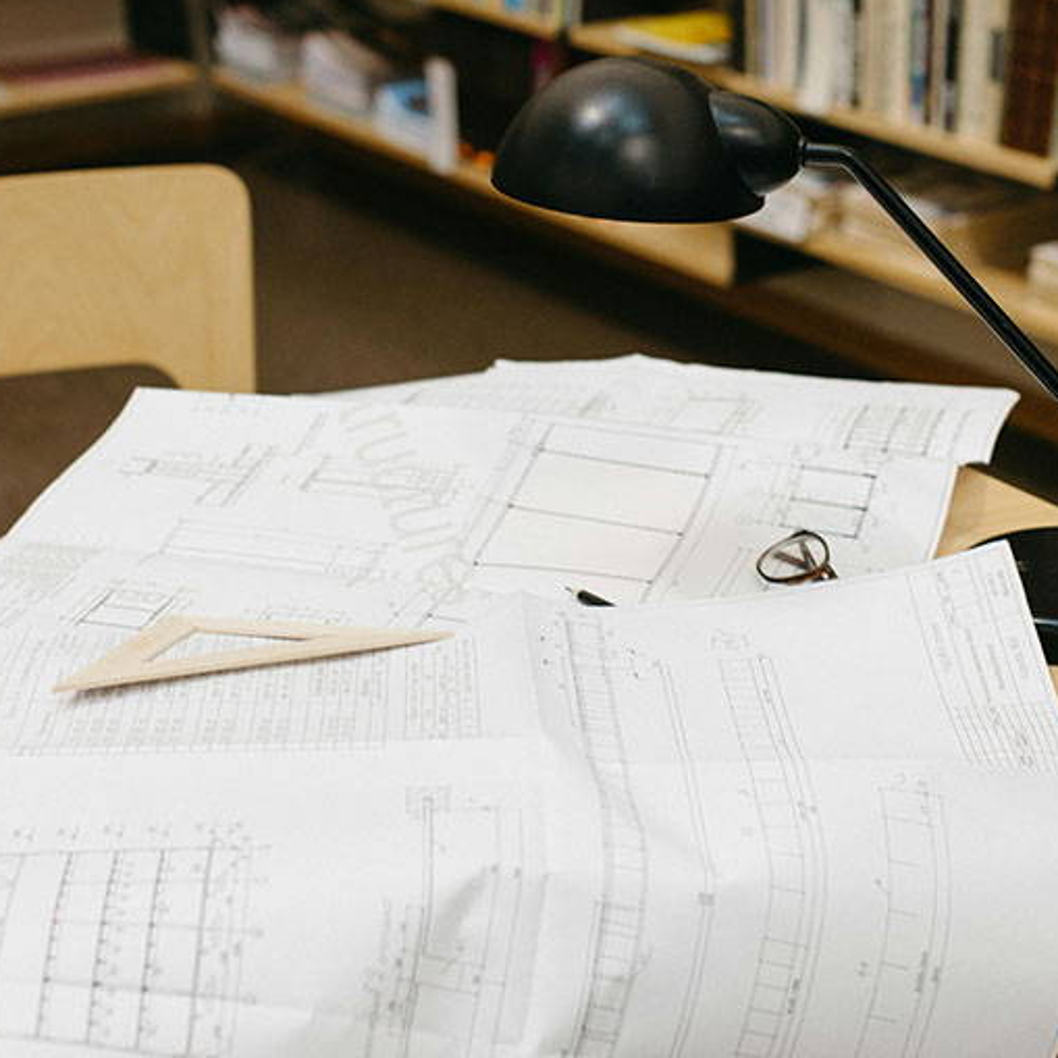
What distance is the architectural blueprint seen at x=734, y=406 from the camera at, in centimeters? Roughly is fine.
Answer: About 212 cm from the camera.
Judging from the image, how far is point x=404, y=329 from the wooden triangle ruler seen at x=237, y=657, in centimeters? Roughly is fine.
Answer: 248 cm or so.
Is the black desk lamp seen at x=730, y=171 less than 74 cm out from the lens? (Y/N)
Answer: N
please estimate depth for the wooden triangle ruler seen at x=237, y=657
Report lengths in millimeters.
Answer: About 1779 mm from the camera.
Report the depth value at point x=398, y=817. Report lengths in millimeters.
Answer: The camera is 1664 mm from point x=398, y=817.
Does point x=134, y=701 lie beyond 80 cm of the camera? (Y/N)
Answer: Y
